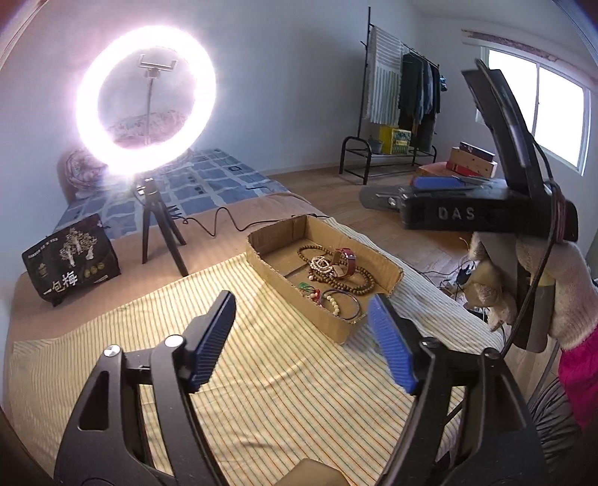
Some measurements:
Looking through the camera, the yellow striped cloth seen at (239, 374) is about 265 millimeters away.
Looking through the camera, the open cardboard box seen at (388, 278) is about 407 millimeters away.
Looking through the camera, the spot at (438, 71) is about 1733 millimeters away.
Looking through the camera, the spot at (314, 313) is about 322 millimeters away.
